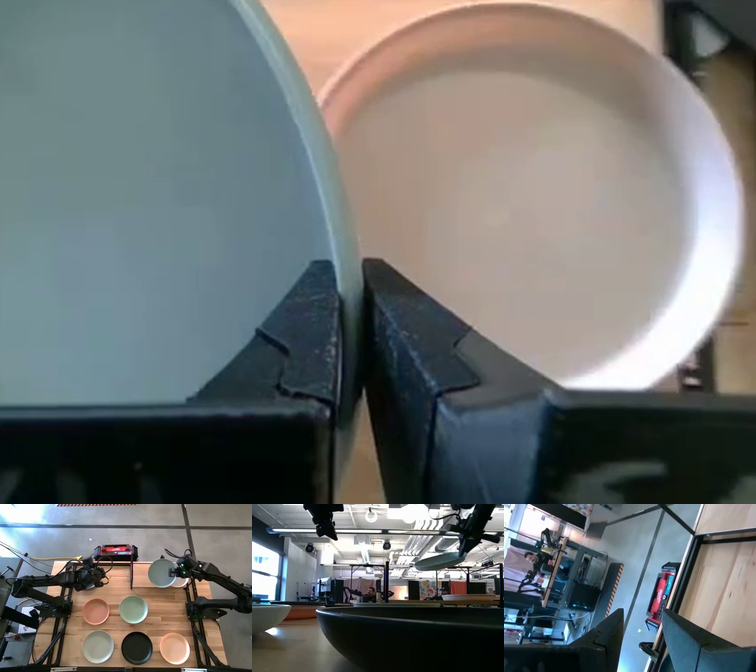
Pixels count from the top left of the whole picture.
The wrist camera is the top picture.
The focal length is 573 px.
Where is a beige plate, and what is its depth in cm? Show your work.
Position in the image: (548, 187)
Edge pixels: (355, 49), (731, 302)
Apparent span = √((731 - 355)² + (302 - 49)²) = 453 px
Actual span ≈ 19.4 cm
Distance = focal length × actual span / apparent span = 573 × 19.4 / 453 = 24.5 cm
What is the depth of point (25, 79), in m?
0.145
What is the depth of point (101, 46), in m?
0.131
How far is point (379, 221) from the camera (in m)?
0.276
